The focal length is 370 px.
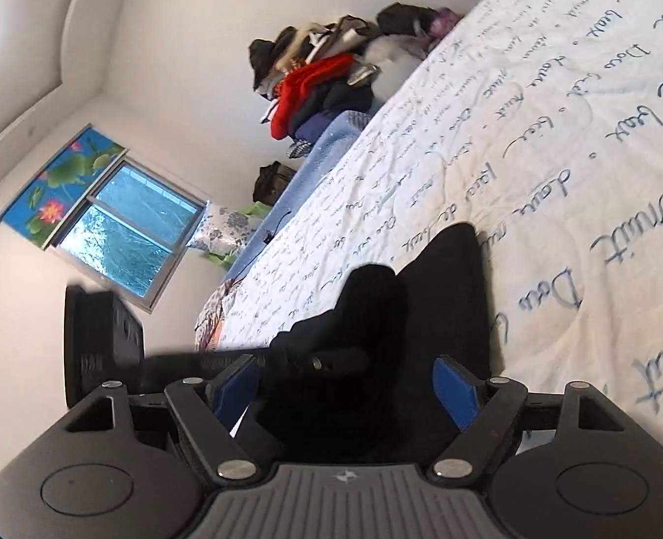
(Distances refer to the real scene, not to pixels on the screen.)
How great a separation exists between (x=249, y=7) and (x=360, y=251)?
2.624m

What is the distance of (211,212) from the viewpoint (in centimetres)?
274.6

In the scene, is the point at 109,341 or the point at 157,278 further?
the point at 157,278

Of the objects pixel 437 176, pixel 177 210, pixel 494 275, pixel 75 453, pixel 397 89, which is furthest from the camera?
pixel 177 210

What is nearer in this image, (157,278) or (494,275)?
(494,275)

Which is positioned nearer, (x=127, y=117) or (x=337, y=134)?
(x=337, y=134)

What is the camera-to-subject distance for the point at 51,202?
230.4 centimetres

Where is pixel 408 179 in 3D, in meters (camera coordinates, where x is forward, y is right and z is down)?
(0.401, 0.086, -0.101)

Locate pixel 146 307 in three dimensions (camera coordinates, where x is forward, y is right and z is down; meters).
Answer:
(2.422, -1.339, 0.266)

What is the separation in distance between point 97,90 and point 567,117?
398.1cm

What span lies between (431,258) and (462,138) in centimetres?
15.6

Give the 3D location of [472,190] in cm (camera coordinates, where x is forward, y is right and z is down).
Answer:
(26.8, 10.9, -6.2)

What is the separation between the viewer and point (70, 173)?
2.482 meters

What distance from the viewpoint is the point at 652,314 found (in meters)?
0.099

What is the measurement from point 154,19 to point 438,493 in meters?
3.397

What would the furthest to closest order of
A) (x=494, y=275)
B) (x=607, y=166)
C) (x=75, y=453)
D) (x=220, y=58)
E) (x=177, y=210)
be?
(x=177, y=210), (x=220, y=58), (x=494, y=275), (x=607, y=166), (x=75, y=453)

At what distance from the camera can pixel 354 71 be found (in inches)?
78.10

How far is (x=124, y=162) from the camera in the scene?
2859 millimetres

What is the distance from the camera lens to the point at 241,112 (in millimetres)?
2863

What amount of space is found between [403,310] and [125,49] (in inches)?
140.46

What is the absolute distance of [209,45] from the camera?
94.47 inches

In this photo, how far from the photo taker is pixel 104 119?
9.323 feet

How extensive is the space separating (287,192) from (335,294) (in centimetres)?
117.7
